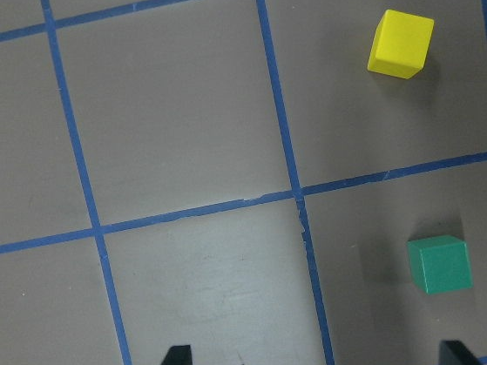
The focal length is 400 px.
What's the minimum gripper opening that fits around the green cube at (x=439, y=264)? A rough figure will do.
6 cm

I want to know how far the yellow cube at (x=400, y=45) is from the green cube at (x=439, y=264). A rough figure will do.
23 cm

